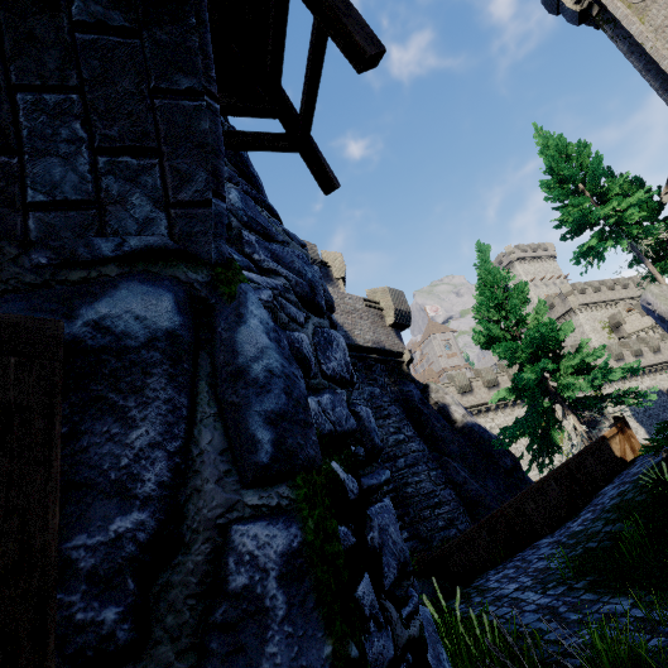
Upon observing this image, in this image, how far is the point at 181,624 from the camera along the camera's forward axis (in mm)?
793

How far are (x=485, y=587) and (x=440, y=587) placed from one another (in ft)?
4.89

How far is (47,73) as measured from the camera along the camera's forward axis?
45.5 inches

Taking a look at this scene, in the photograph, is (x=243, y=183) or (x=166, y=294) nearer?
(x=166, y=294)

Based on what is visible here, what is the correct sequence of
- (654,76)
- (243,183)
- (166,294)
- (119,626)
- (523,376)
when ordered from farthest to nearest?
(654,76) → (523,376) → (243,183) → (166,294) → (119,626)

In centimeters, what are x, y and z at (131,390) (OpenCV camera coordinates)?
(-46, 13, 97)

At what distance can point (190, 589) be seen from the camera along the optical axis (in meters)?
0.82

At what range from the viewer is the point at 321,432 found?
2.20m

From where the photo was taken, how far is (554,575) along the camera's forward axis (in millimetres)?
7693

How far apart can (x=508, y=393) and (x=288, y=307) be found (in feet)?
53.7

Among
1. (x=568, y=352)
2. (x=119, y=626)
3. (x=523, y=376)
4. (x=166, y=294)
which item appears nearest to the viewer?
(x=119, y=626)

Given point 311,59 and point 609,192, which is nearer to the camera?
point 311,59

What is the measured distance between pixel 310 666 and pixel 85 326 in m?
0.90

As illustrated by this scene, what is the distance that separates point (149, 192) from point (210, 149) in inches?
9.3

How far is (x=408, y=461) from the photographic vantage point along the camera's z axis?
14092 millimetres

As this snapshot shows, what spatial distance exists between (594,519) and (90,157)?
39.5ft

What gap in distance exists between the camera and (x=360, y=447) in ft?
8.43

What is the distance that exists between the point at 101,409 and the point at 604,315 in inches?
2675

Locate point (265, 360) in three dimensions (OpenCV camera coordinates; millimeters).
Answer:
(-178, 70, 1093)

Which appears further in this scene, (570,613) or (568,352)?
(568,352)

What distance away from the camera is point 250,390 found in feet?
3.40

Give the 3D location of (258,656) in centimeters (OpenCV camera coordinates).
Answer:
(-14, 62, 79)

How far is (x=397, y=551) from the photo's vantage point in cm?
235
